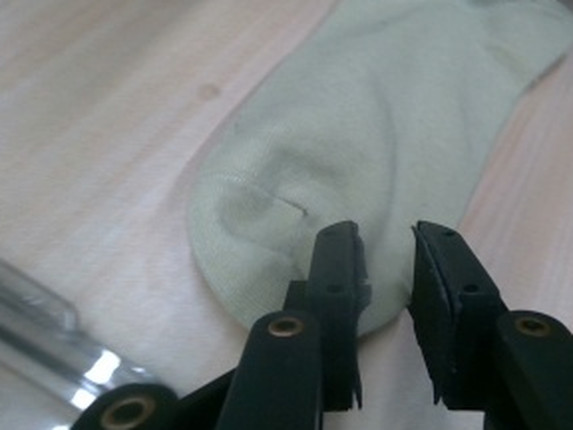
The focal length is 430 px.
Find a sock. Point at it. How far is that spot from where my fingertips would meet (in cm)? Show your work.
Where the fingertips would meet: at (381, 259), depth ≈ 11.4 cm
Sock: at (357, 138), depth ≈ 11.7 cm
Ahead = object depth − fingertip depth = 11.7 − 11.4 = 0.3 cm
Right of the fingertips ≈ -0.6 cm
Down from the fingertips ≈ -3.3 cm
Total distance = √(ahead² + right² + down²) = √(0.3² + (-0.6)² + (-3.3)²) = 3.4 cm
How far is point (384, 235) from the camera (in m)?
0.104
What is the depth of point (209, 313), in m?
0.102
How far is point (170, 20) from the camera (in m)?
0.133
